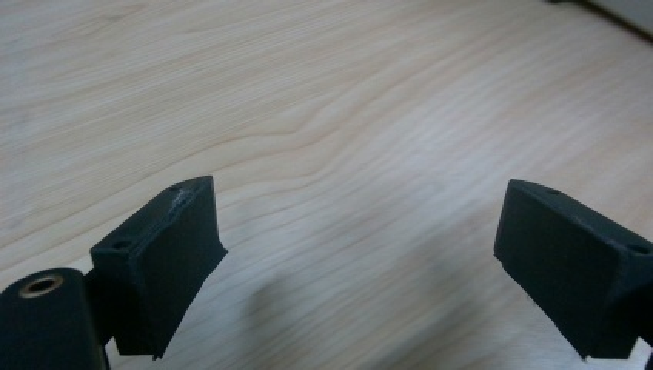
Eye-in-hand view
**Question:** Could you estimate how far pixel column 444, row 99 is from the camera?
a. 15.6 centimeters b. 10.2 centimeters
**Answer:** a. 15.6 centimeters

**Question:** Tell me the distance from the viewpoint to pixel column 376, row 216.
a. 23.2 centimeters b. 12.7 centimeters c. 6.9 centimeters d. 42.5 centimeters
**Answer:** b. 12.7 centimeters

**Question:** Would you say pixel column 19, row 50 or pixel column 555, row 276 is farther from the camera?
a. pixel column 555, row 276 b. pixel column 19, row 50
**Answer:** b. pixel column 19, row 50

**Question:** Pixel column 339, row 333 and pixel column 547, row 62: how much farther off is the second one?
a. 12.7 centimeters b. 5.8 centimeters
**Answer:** b. 5.8 centimeters

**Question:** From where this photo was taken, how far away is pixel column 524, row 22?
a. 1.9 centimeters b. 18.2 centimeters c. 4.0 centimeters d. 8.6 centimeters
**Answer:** b. 18.2 centimeters

